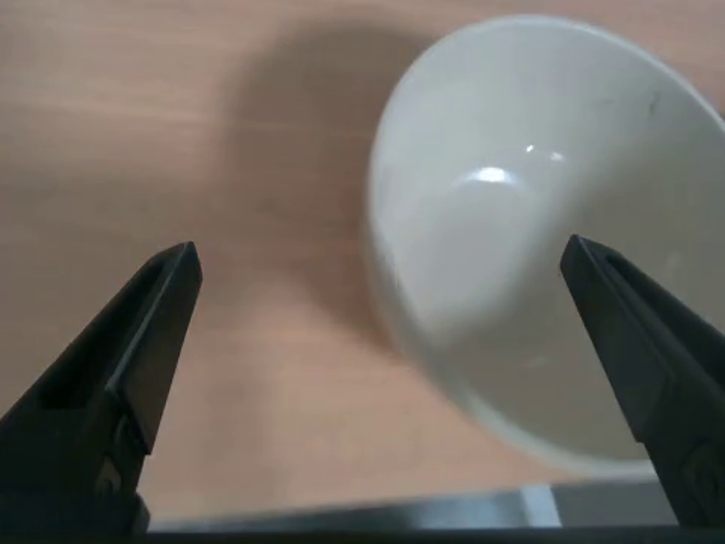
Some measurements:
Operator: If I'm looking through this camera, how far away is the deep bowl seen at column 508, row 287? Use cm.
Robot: 19 cm
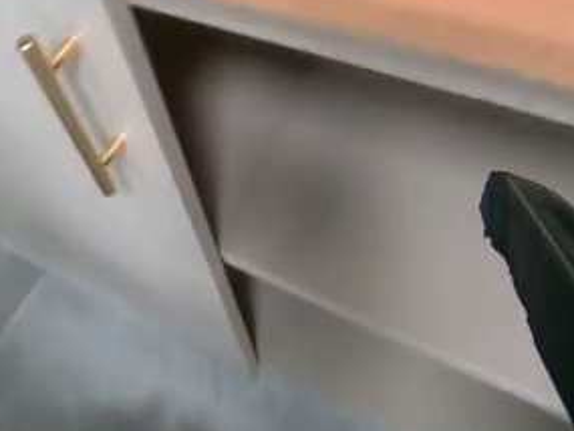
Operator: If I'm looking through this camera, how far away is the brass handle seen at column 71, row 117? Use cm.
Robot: 41 cm
